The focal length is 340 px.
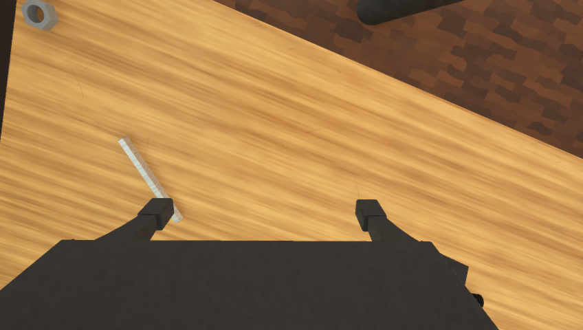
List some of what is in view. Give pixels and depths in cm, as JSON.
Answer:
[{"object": "nut", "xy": [32, 16], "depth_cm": 21.6}]

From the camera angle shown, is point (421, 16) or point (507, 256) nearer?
point (507, 256)

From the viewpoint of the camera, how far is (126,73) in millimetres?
231

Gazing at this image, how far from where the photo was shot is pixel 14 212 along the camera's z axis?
0.875ft

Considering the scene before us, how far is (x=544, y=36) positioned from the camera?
982 millimetres

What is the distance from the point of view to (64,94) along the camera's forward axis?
236 mm

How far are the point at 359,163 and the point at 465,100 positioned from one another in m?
0.951

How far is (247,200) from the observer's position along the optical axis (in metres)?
0.262

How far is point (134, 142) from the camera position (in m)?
0.247

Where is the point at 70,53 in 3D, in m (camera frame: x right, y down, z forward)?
(-0.149, -0.075, 0.227)

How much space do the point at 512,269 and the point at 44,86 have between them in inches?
15.24

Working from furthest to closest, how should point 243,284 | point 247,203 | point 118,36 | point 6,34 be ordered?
point 6,34 > point 247,203 > point 118,36 > point 243,284

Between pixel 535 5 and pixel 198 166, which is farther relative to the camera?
pixel 535 5

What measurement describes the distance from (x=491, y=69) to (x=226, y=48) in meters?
1.038

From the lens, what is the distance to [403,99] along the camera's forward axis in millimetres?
236

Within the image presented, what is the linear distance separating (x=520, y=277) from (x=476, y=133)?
13.8cm

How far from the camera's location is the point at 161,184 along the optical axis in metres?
0.258

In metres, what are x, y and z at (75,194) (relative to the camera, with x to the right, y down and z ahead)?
(-0.168, 0.023, 0.261)
